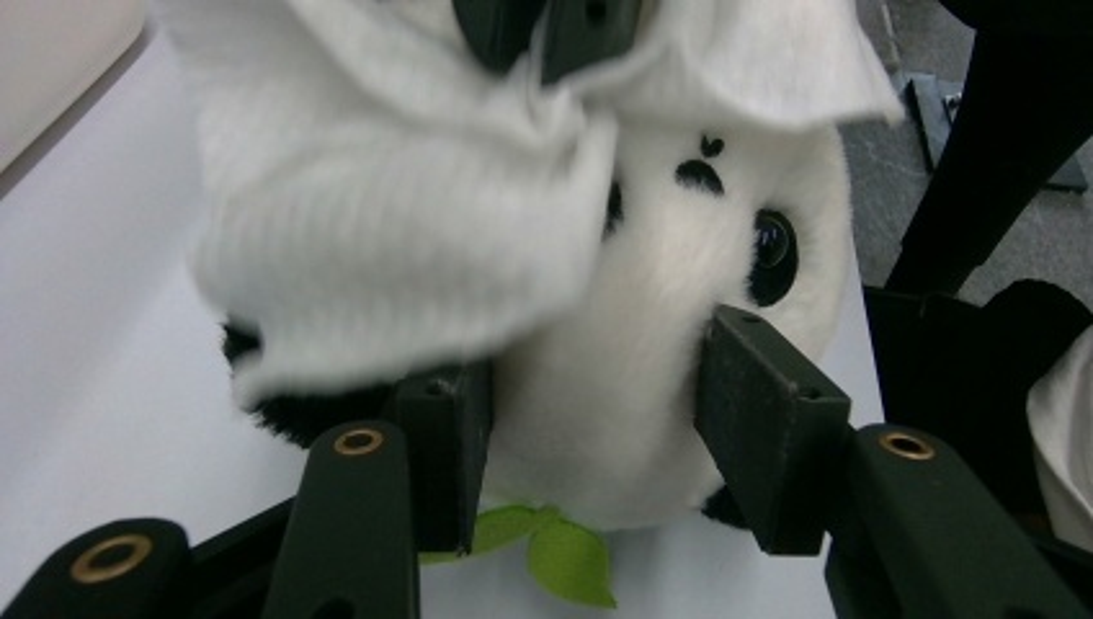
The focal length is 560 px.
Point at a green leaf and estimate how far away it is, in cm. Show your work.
Position in the image: (568, 550)
Opposite edges: (528, 544), (609, 577)
Apparent span = √((609 − 528)² + (577 − 544)²) = 87 px
Real span ≈ 2.3 cm
Depth = focal length × real span / apparent span = 560 × 2.3 / 87 = 14.8 cm
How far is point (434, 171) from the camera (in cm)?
7.9
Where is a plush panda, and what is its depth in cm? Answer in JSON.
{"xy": [467, 212], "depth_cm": 7.7}
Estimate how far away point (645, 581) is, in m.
0.153
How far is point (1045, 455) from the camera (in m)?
0.228
